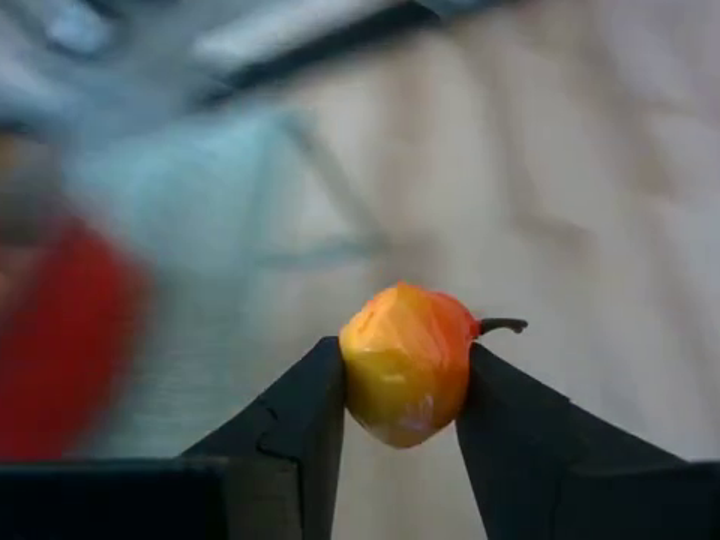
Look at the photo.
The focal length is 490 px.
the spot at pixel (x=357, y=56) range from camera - 0.51 meters.
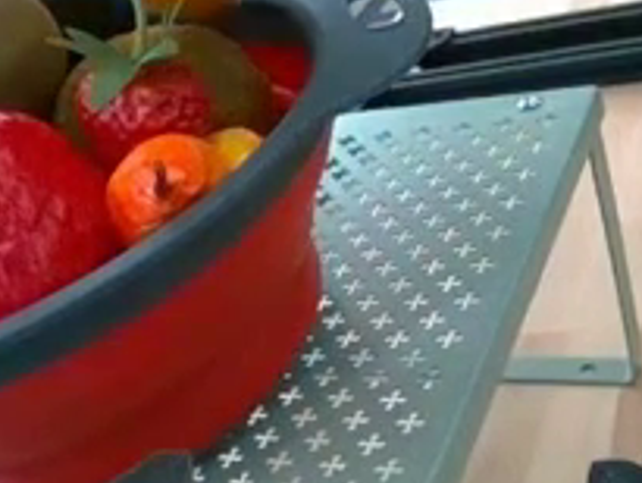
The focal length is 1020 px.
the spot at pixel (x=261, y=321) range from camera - 0.26 meters.
